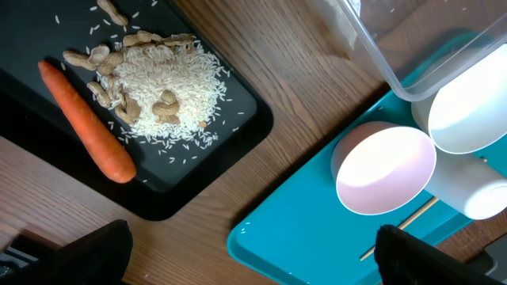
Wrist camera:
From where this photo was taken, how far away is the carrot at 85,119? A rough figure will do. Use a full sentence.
The carrot at 85,119 appears at a camera distance of 24 cm.
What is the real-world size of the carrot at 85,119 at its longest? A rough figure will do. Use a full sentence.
The real-world length of the carrot at 85,119 comes to approximately 13 cm.
